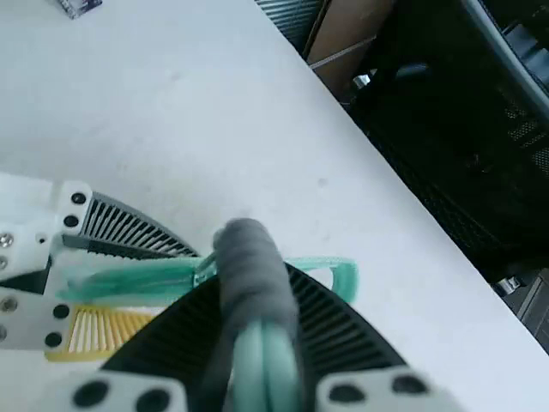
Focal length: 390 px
[INFO] estimated depth of the surface at column 439, row 349 (cm): 47.9
[INFO] more distant: the surface at column 80, row 384 or the surface at column 342, row 175: surface at column 342, row 175
[INFO] the surface at column 342, row 175 to the surface at column 271, row 45 straight line (cm): 23.2
[INFO] depth excess of the surface at column 271, row 45 over the surface at column 508, row 395 (cm): 9.8
[INFO] camera-to-surface at column 521, row 65 distance (cm): 47.7
[INFO] the surface at column 99, row 205 range from camera (cm): 17.6
[INFO] real distance the surface at column 439, row 349 to the surface at column 80, row 384 (cm): 48.9
[INFO] 3D distance between the surface at column 508, row 395 and the surface at column 521, row 65 (cm): 41.4
